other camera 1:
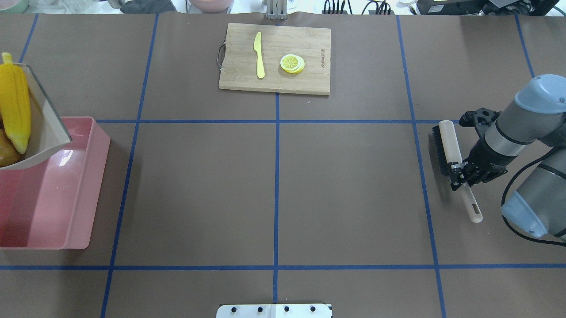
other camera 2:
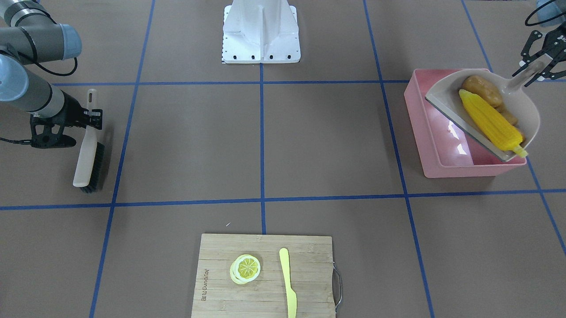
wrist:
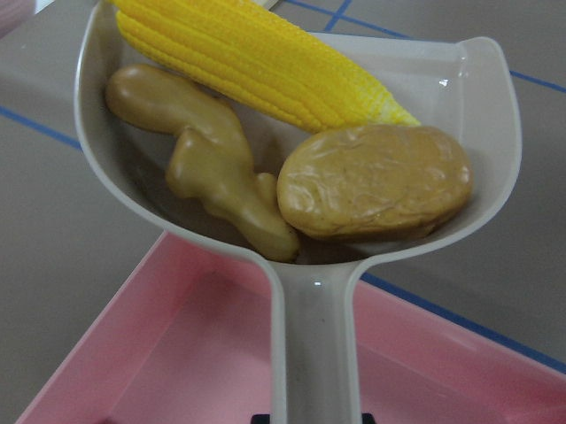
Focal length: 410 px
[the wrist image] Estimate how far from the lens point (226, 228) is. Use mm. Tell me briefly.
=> Looking through the camera, point (226, 228) is about 197 millimetres away.
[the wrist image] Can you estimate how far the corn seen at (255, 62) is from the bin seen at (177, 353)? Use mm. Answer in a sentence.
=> A string stretched from the bin seen at (177, 353) to the corn seen at (255, 62) would measure 286 millimetres.
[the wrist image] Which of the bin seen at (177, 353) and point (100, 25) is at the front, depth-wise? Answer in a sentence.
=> The bin seen at (177, 353) and point (100, 25) differ in depth, and the closer of them is point (100, 25).
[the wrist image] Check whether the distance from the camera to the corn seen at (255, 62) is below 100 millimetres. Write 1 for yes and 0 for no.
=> 0
